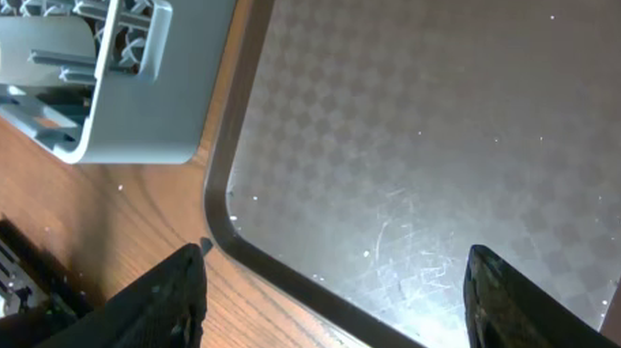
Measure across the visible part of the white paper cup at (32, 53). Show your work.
Actual size ≈ 6.4 cm
Edge pixels: (32, 16), (32, 86)
Apparent size = 86 - 16 = 70 px
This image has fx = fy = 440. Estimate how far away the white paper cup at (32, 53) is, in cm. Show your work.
Depth = focal length × actual size / apparent size = 440 × 6.4 / 70 = 40.2 cm
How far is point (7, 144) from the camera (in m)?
0.573
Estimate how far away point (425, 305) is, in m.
0.280
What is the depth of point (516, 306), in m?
0.073
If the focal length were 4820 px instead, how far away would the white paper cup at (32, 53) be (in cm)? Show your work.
Depth = focal length × actual size / apparent size = 4820 × 6.4 / 70 = 440.7 cm
